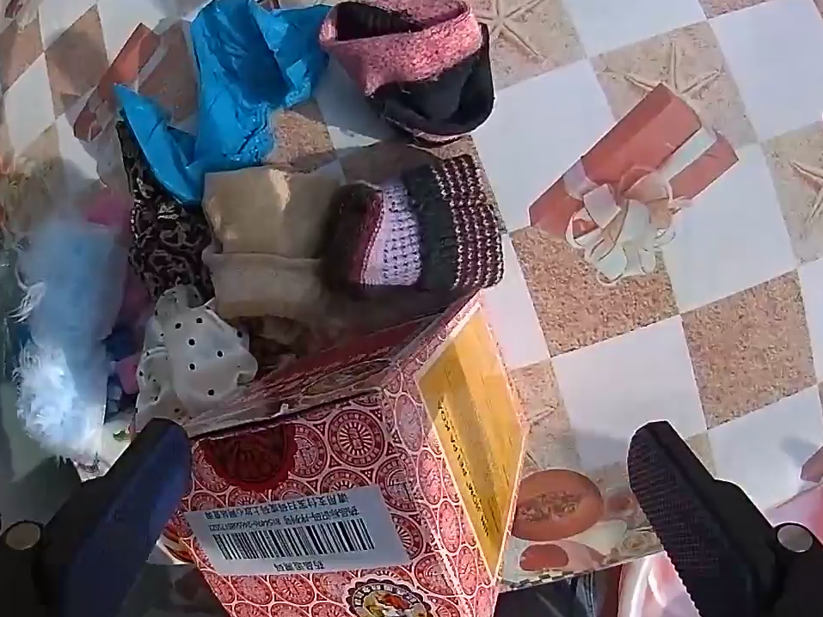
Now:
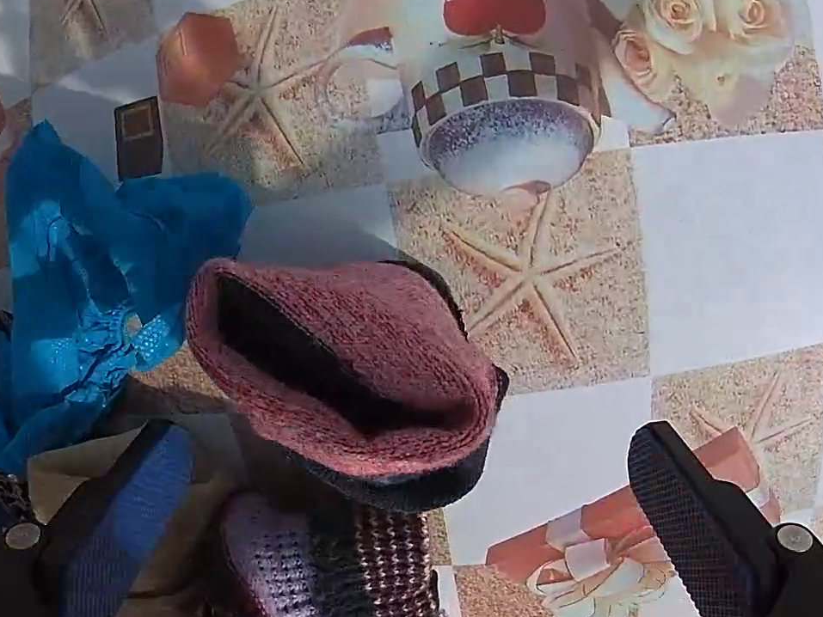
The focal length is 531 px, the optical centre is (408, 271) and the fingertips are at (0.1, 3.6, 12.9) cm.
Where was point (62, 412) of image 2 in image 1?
[226, 161]
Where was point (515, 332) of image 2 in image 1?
[499, 50]
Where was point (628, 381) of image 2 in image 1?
[575, 64]
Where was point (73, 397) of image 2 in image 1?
[233, 157]
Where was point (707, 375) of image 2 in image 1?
[624, 52]
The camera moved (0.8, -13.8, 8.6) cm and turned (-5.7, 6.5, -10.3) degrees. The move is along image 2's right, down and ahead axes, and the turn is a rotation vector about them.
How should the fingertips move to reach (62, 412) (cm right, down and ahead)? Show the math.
Same point in image 1: (226, 161)
Lens distortion: too large to triangulate
Depth ≈ 13.5 cm
Right of the camera ≈ -10.7 cm
Down from the camera ≈ 4.4 cm
Offset = (right, down, depth) - fingertips = (-10.7, 4.4, 13.5) - (0.1, 3.6, 12.9) = (-10.8, 0.8, 0.6) cm
Between the fingers? no
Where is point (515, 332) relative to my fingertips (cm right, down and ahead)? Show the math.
Same point in image 1: (499, 50)
Lens distortion: too large to triangulate
Depth ≈ 14.3 cm
Right of the camera = (x - centre x) · depth / focal length = (515 - 408) · 14.3 / 531 = 2.9 cm
Down from the camera = (y - centre y) · depth / focal length = (332 - 271) · 14.3 / 531 = 1.6 cm
Offset = (right, down, depth) - fingertips = (2.9, 1.6, 14.3) - (0.1, 3.6, 12.9) = (2.8, -2.0, 1.4) cm
Between the fingers? no
